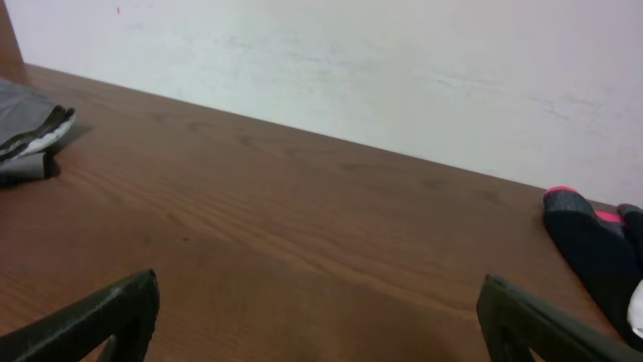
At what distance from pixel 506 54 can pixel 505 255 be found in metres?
0.30

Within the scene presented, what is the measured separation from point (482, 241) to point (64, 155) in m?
0.59

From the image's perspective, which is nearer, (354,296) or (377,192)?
(354,296)

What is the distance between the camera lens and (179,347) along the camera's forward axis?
0.817 ft

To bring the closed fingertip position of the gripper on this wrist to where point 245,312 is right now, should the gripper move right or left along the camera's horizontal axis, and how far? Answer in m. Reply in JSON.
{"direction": "left", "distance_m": 0.063}

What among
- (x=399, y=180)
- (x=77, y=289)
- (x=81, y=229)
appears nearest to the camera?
(x=77, y=289)

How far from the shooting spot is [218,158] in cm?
51.6

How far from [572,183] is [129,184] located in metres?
0.68

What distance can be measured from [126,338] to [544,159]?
0.62 m

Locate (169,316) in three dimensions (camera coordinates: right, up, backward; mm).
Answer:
(-125, -114, -271)

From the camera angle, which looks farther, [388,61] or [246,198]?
[388,61]

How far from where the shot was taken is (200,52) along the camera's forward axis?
2.166 feet

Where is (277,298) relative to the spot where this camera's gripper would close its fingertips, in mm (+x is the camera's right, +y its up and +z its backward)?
(-37, -74, -204)

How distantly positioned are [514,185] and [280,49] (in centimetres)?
47.6

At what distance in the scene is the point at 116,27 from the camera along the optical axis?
70.4 cm

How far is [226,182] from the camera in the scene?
18.00 inches

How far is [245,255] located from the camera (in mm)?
340

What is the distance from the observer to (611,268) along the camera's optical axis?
365 mm

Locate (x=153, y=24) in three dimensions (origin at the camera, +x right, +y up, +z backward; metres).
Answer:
(-0.342, 0.320, -0.668)

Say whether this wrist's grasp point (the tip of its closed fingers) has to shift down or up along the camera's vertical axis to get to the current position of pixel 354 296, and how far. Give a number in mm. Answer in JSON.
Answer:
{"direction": "down", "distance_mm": 76}

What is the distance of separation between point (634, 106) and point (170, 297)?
647mm

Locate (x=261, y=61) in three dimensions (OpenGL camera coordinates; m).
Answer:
(-0.109, 0.226, -0.624)

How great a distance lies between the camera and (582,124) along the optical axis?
1.625 feet

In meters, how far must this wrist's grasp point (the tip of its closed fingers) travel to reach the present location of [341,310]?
0.22

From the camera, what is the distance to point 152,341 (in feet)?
0.82

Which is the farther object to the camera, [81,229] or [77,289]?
[81,229]

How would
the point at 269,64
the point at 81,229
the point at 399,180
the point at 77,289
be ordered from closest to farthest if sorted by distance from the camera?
the point at 77,289 → the point at 81,229 → the point at 399,180 → the point at 269,64
